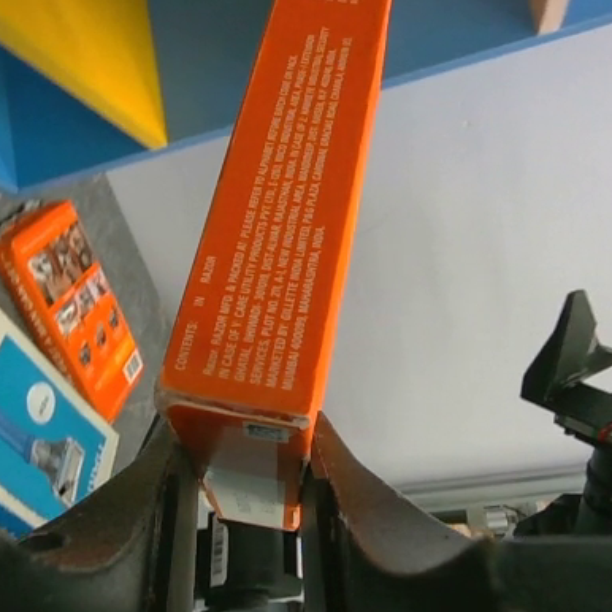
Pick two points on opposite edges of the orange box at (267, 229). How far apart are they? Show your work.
Physical size: about 2.4 cm
Edge pixels: (209, 217), (350, 247)
Size in pixels = sqrt((350 - 209)^2 + (247 - 217)^2) = 144 px
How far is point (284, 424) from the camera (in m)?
0.091
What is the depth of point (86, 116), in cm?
47.0
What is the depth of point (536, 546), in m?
0.034
